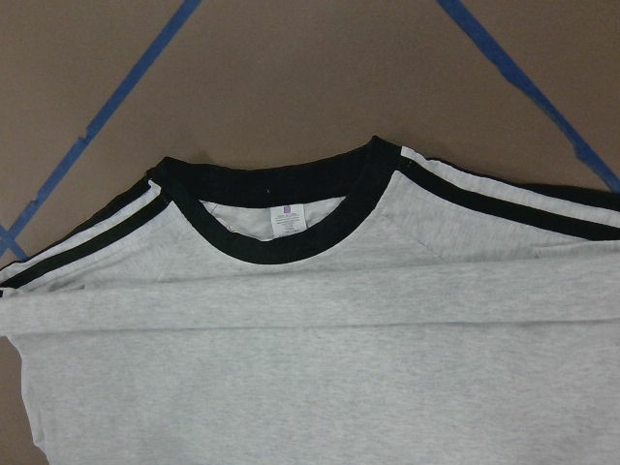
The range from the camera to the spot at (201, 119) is 33.6 cm.
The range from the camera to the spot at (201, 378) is 37.4 cm.
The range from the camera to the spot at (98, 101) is 35.6 cm.
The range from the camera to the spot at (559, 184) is 28.2 cm.
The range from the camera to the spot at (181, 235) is 35.5 cm.
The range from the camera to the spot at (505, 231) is 29.6 cm.
